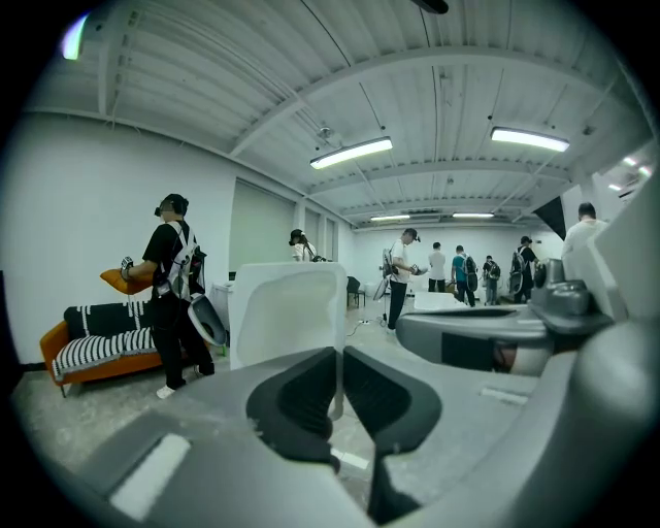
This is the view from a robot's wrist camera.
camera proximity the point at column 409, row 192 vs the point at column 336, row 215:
the point at column 409, row 192
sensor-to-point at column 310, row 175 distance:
8.7 ft
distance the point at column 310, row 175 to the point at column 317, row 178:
0.5 ft
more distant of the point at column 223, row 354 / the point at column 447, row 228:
the point at column 447, row 228
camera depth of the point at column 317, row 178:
9.0 ft
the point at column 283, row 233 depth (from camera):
9.7 ft
